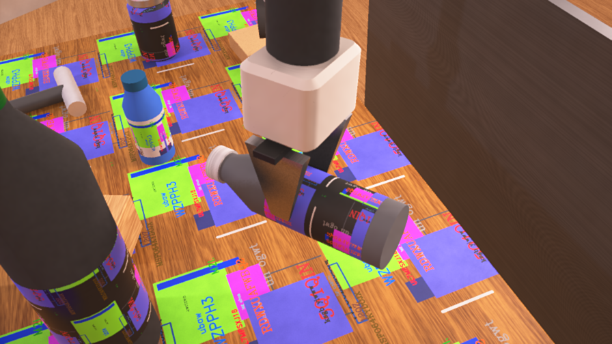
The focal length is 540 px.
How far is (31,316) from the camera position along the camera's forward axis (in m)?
0.565

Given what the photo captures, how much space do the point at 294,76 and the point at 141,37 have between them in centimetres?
63.1

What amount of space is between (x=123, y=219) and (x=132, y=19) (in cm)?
40.4

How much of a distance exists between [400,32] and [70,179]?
0.841m

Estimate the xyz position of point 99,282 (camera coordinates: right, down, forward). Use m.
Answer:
(-0.164, 0.087, 0.424)

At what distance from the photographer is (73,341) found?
46.0cm

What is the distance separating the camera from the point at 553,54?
2.308 ft

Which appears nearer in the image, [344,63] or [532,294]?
[344,63]

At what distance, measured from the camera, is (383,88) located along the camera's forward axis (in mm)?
1231

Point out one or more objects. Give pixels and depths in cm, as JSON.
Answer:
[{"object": "hammer", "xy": [54, 95], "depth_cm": 81.6}, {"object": "bottle", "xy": [322, 208], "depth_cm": 39.3}]

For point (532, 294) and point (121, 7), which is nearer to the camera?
point (532, 294)

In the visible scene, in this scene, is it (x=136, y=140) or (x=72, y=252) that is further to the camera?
(x=136, y=140)

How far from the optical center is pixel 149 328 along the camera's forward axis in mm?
513

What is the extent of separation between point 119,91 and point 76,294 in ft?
1.644

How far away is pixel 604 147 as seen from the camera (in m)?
0.669

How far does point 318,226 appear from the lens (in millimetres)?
396

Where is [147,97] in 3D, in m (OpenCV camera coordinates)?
(-0.195, -0.092, 0.660)

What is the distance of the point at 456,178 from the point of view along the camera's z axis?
103.7cm
